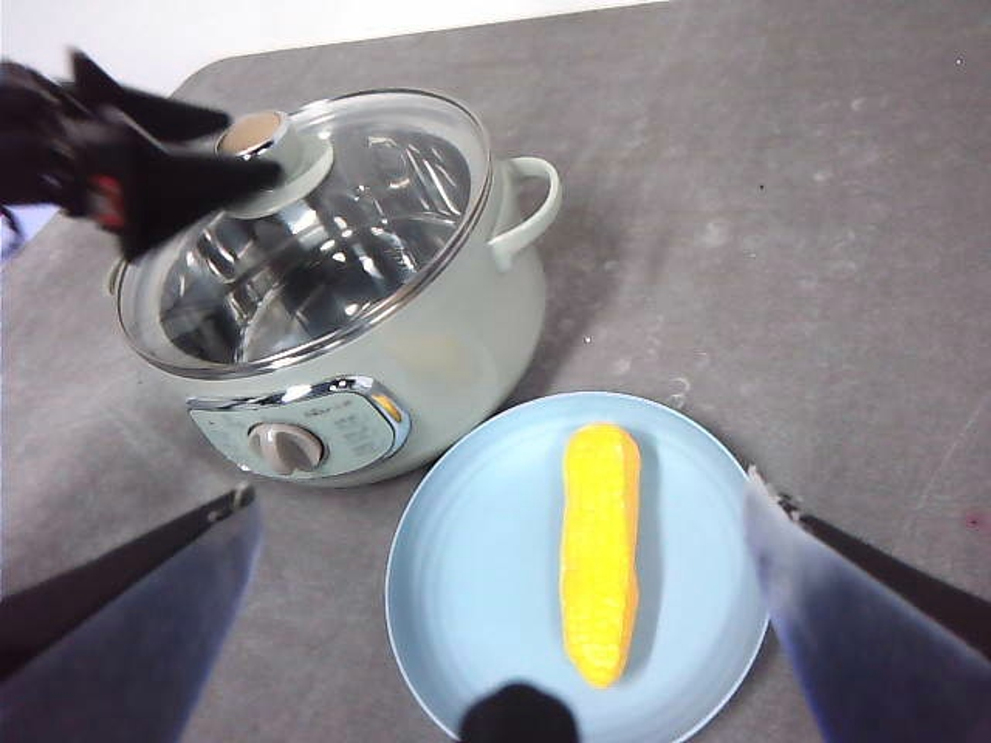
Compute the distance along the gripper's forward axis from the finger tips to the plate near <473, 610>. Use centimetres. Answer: 19 cm
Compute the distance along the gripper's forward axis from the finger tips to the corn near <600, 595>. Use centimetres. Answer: 15 cm
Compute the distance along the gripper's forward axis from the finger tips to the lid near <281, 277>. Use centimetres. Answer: 37 cm
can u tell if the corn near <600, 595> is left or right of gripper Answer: Right
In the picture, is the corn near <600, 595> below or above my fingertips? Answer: Below
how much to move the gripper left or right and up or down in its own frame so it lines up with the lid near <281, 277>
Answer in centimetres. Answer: Left: 16 cm; down: 5 cm
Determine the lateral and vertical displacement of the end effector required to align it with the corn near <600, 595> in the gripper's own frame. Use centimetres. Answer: Right: 4 cm; down: 15 cm
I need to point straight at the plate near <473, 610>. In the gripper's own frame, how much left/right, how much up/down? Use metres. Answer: Left: 0.02 m; down: 0.18 m
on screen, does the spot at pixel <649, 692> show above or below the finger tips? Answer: Below
